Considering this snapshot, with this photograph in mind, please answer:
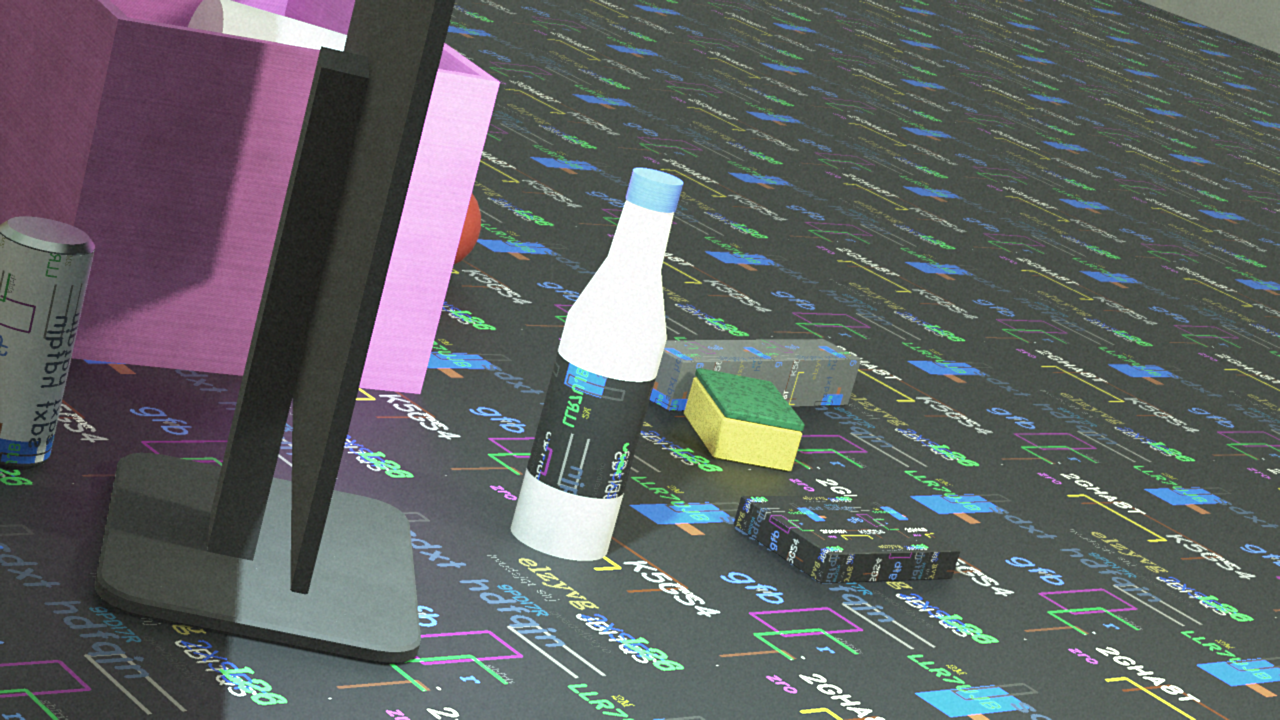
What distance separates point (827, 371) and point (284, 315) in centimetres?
72.6

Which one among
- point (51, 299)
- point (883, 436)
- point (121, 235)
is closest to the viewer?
point (51, 299)

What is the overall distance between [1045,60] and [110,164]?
2784mm

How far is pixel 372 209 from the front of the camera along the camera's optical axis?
48.89 inches

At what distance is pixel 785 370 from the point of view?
206.3 cm

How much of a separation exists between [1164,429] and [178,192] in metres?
0.94

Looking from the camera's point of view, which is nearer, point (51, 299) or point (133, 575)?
point (133, 575)

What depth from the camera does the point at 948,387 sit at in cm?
226.2

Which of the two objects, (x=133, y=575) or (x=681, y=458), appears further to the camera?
(x=681, y=458)

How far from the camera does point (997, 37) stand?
442.4 cm

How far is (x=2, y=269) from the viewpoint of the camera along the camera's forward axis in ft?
4.98

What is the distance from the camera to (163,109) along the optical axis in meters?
1.72

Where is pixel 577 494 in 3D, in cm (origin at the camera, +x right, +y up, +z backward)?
(-3.7, -7.9, -163.7)

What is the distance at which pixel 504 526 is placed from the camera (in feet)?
5.49

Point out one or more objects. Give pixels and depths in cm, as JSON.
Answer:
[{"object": "box", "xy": [846, 538], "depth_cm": 175.6}, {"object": "sponge", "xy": [743, 420], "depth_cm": 190.5}]

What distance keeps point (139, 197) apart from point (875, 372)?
72.3cm

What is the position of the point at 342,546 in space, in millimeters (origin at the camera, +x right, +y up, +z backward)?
(-165, -103, -1544)

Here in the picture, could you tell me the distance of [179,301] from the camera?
1.78m
